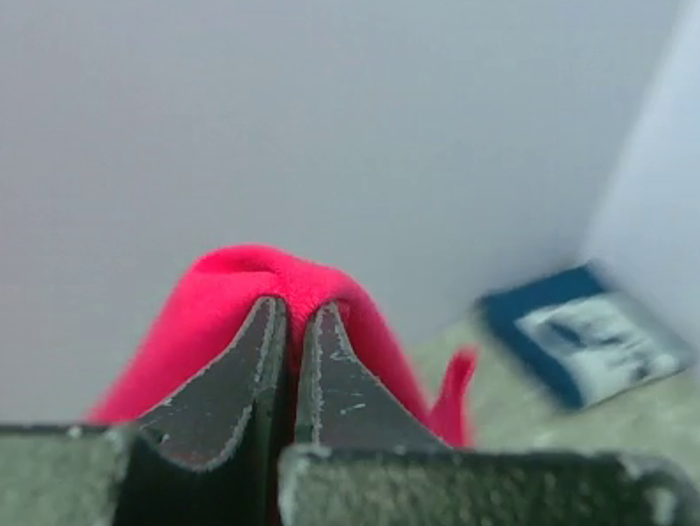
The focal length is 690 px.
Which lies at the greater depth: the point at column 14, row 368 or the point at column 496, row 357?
The point at column 496, row 357 is the more distant one.
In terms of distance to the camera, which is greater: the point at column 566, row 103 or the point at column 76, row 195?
The point at column 566, row 103, I'd say.
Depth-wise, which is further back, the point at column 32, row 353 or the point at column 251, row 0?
The point at column 32, row 353 is more distant.
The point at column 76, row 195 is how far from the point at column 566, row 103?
Looks like 55.5 centimeters.
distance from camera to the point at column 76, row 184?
That's 49.2 centimeters.
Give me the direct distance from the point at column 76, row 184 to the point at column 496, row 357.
Looks like 62.0 centimeters.
